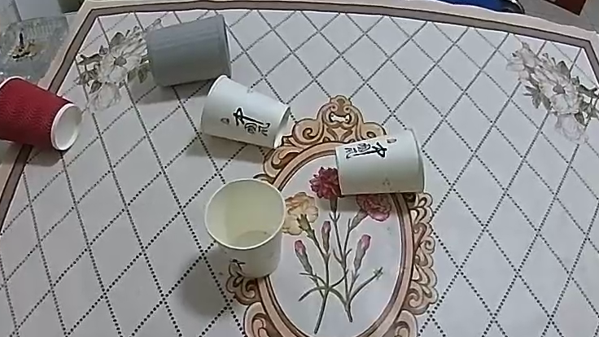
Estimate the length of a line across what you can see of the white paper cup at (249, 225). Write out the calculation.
Physical size ~ 7.5 cm
Edge pixels: (223, 249), (282, 197)
Apparent size = sqrt((282 - 223)**2 + (249 - 197)**2) = 79 px
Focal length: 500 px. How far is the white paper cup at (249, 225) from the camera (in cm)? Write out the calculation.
Depth = focal length * physical size / apparent size = 500 * 7.5 / 79 = 47.5 cm
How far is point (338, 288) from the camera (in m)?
0.512
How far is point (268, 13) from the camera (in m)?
0.719
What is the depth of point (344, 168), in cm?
52.2
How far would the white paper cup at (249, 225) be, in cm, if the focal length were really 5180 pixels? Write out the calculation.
Depth = focal length * physical size / apparent size = 5180 * 7.5 / 79 = 491.8 cm
